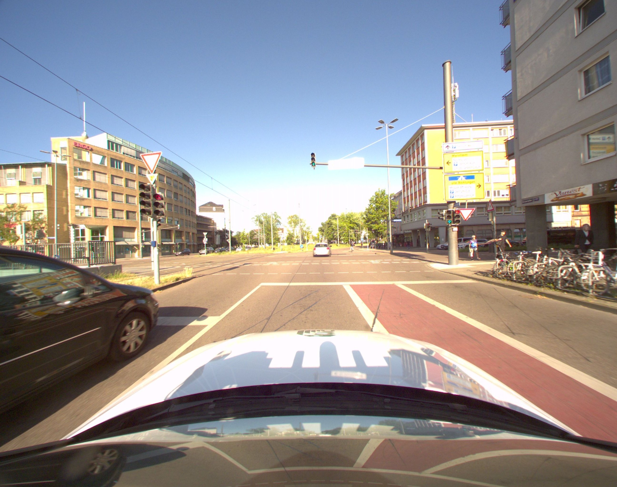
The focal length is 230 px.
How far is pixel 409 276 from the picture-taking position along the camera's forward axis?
9.63m

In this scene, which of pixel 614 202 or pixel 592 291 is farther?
pixel 614 202

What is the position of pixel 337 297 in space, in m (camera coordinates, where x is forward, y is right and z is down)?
(6.37, 0.69, 1.51)

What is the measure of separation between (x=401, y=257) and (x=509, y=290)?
12709 millimetres

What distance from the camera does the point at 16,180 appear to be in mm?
47487

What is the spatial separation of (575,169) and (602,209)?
4894 millimetres

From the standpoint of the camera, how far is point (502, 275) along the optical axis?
27.6 feet

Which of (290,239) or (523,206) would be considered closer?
(523,206)

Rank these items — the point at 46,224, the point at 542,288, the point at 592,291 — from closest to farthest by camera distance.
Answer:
the point at 592,291
the point at 542,288
the point at 46,224

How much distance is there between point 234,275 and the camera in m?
11.1

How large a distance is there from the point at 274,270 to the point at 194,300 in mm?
6332

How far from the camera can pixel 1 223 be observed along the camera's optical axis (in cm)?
4025

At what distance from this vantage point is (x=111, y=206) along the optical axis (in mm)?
47565

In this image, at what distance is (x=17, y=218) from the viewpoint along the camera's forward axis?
41562 mm

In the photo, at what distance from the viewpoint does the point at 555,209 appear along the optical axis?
41.9 metres

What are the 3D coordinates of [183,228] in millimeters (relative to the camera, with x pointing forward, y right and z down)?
(68186, -38298, -3984)

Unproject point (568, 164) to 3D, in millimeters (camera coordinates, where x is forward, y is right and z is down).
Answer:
(10690, 11823, -3558)

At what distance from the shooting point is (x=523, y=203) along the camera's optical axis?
13.1 metres

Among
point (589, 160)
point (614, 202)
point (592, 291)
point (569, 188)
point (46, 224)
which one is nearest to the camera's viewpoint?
point (592, 291)

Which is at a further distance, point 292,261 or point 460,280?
point 292,261

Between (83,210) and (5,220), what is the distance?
35.2 feet

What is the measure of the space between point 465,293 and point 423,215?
42582mm

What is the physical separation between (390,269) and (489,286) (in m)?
5.01
